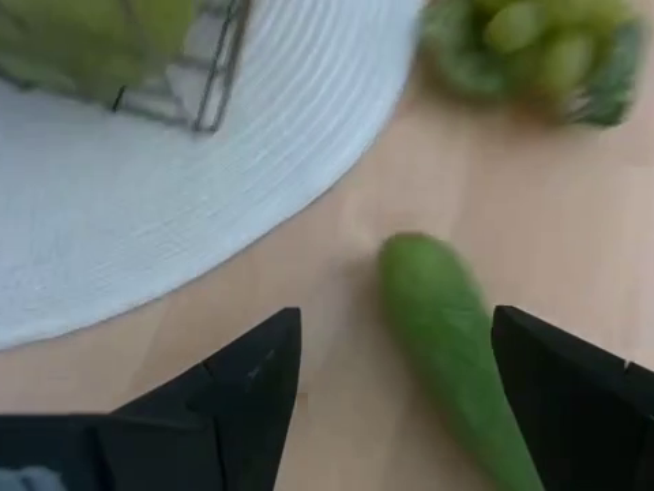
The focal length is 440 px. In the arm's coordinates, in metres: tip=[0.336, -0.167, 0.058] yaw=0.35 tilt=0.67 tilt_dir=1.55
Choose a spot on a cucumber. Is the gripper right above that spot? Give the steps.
Cucumber: at (431, 298)
Where the gripper would land: (336, 338)
Error right in the image ≈ 0.023 m
Error up in the image ≈ 0.011 m
Image right, in the arm's axes = (cos(yaw), sin(yaw)) = (cos(0.35), sin(0.35)) = (0.939, 0.343)
Image up, in the arm's axes = (-sin(yaw), cos(yaw)) = (-0.343, 0.939)
Move = error right · image right + error up · image up = 0.023 · (0.939, 0.343) + 0.011 · (-0.343, 0.939) = (0.018, 0.018) m
Goal = tip + move = (0.336, -0.167) + (0.018, 0.018) = (0.354, -0.149) m
Length of the move = √(0.018² + 0.018²) = 0.025 m
Lined up (within 0.02 m)? 0.025 ≥ 0.02, so no
